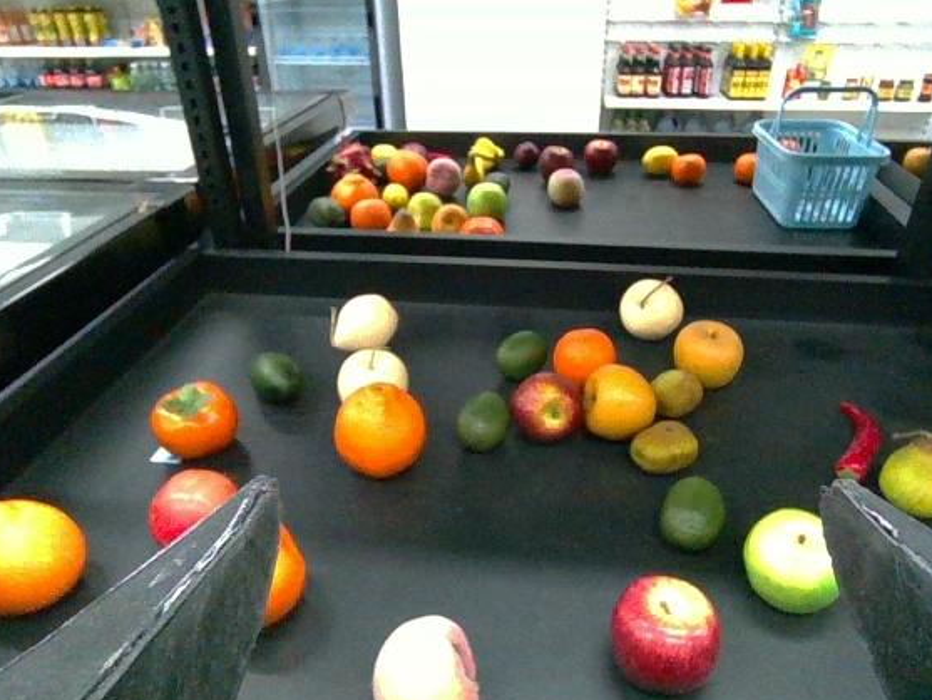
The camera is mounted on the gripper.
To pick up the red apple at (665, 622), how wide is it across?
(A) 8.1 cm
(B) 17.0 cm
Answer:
A
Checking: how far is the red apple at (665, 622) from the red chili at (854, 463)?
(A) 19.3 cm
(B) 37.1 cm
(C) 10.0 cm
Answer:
B
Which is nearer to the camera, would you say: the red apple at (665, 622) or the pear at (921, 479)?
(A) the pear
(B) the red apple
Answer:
B
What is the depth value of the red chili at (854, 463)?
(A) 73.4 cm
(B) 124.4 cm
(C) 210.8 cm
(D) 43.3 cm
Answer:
A
